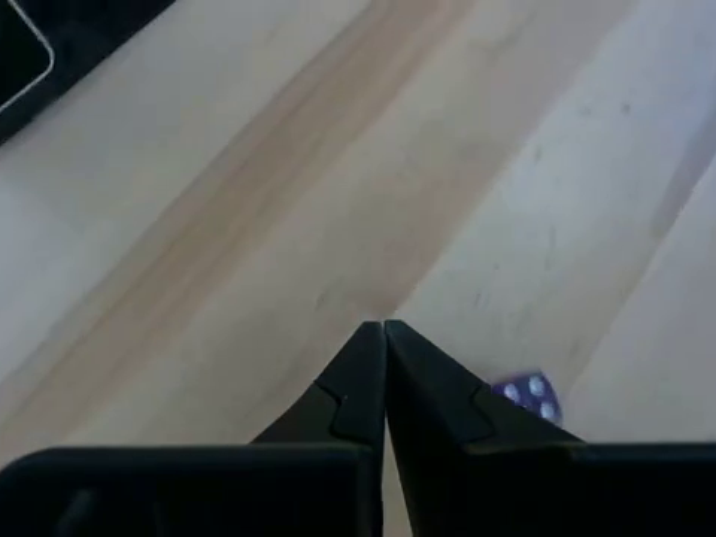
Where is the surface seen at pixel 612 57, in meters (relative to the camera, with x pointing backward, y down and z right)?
(-0.163, -0.070, 0.084)

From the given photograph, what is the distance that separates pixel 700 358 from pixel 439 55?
0.119 m

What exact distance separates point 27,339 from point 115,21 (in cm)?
11.9

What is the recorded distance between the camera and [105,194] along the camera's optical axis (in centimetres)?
14.9

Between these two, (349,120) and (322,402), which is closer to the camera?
(322,402)

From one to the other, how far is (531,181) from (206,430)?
0.113m

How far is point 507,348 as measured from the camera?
0.412 ft

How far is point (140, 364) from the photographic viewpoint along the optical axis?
0.127m

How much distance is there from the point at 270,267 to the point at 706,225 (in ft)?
0.400

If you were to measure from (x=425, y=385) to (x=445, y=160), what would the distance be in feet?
0.297

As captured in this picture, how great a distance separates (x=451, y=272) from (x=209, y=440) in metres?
0.076

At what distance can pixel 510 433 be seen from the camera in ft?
0.203

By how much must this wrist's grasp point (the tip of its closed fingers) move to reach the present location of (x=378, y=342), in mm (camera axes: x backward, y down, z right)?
(16, -4, -4)

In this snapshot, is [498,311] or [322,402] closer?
[322,402]

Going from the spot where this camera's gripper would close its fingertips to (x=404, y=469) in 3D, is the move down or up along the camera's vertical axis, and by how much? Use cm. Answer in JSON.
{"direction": "down", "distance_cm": 1.8}

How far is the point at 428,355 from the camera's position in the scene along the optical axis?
3.46 inches

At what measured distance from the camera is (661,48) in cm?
16.3

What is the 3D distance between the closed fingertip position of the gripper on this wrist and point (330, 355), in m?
0.023

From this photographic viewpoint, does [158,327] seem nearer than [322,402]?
No

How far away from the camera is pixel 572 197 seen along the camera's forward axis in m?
0.142

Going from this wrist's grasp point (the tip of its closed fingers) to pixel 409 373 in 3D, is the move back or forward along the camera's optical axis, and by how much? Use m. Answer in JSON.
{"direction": "back", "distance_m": 0.027}

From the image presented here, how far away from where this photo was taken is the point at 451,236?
0.139 meters

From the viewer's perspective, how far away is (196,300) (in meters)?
0.134

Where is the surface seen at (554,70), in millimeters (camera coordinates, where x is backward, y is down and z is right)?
(-161, -65, 65)

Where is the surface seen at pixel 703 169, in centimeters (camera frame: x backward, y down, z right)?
(-14.4, -2.9, 10.1)

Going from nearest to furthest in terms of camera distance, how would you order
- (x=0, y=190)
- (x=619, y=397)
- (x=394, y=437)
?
(x=394, y=437) → (x=619, y=397) → (x=0, y=190)

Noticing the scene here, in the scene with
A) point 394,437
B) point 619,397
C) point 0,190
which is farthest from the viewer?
point 0,190
